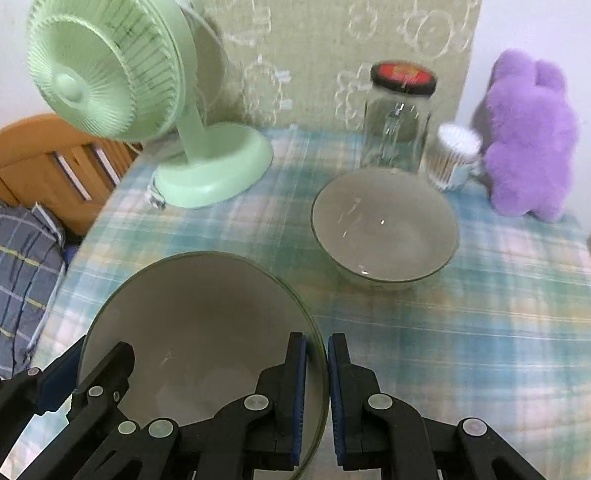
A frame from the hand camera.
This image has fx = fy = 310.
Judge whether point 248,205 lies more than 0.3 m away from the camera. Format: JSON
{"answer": true}
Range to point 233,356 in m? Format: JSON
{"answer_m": 0.154}
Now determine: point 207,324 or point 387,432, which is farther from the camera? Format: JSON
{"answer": "point 207,324"}
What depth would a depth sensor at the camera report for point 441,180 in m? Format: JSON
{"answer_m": 0.348}
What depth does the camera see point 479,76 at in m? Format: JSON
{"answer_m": 0.316}
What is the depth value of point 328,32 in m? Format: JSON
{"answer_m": 0.327}
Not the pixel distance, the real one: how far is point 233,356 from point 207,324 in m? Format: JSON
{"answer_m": 0.022}
